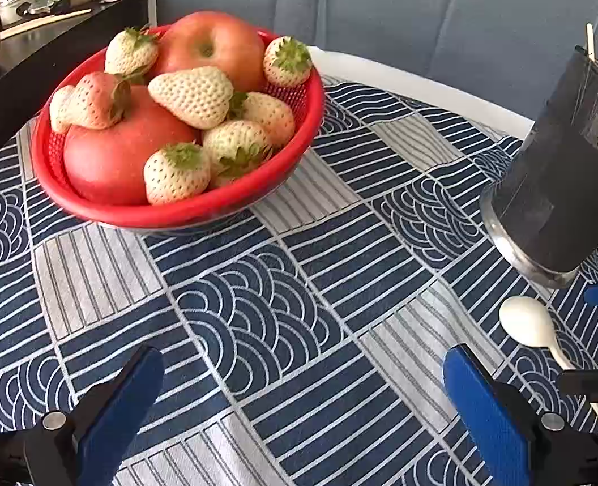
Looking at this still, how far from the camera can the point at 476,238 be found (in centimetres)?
24.5

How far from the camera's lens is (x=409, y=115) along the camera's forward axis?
33.6 centimetres

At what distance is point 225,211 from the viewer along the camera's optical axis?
0.516 ft

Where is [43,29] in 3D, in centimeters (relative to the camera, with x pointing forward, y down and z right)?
(27.0, -25.5, -30.3)

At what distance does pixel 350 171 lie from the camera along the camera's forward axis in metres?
0.267

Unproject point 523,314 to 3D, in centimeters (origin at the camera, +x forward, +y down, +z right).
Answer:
(19.1, 4.6, 14.7)

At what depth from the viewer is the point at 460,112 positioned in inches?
14.86

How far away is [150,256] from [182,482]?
0.127m

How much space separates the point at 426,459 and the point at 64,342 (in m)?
0.202

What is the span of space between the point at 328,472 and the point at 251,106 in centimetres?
18.9

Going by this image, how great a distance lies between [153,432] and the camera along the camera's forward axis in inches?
5.39

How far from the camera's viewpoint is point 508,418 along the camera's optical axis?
0.067m

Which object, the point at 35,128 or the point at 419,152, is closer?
the point at 35,128

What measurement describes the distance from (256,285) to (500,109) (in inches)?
16.64

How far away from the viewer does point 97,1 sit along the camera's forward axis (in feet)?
1.046

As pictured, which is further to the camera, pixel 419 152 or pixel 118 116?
pixel 419 152
